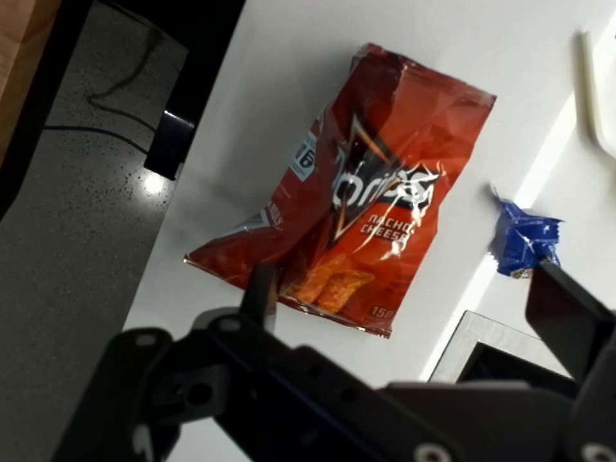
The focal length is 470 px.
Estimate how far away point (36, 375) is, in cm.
128.7
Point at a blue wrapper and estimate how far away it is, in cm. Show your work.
Location: (530, 240)
Edges: (497, 234), (558, 238)
Span in pixels = √((558 − 497)² + (238 − 234)²) = 61 px
Physical span ≈ 3.6 cm
Depth = focal length × physical span ÷ span in pixels = 470 × 3.6 ÷ 61 = 27.7 cm
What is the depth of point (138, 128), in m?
1.155
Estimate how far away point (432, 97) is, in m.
0.198
